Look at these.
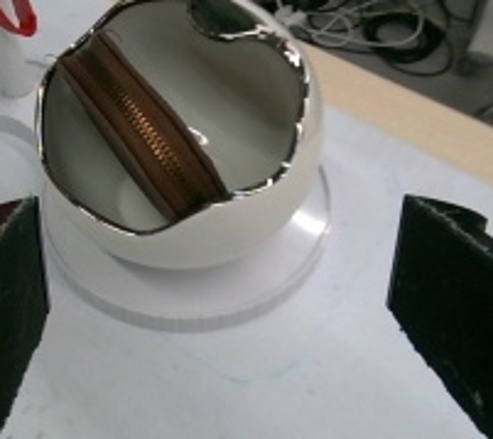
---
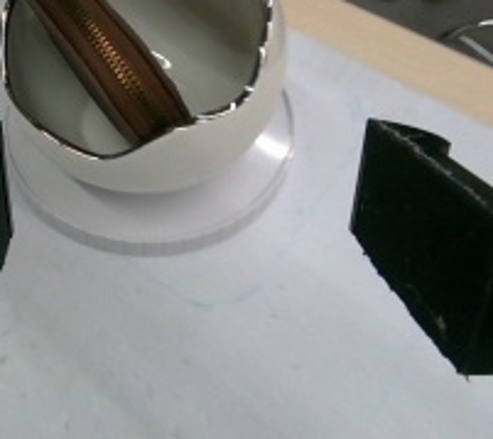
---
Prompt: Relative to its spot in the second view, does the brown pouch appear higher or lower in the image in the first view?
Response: Lower

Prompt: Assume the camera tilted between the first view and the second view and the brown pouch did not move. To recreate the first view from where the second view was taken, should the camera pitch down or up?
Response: Up

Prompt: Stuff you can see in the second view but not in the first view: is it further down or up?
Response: Down

